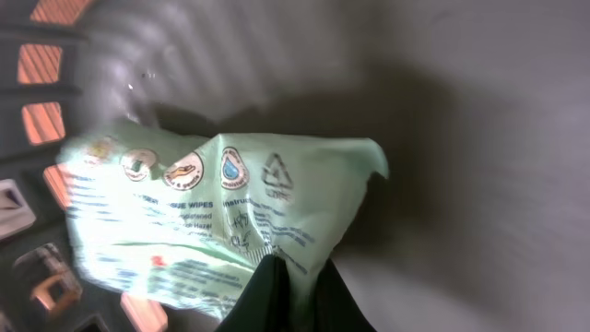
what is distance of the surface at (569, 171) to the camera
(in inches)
3
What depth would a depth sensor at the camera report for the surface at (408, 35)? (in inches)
3
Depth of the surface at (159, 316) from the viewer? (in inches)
5
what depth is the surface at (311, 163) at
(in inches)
3
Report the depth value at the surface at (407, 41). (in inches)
3
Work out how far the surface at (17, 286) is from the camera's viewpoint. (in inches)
4
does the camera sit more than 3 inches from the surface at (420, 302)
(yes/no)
yes
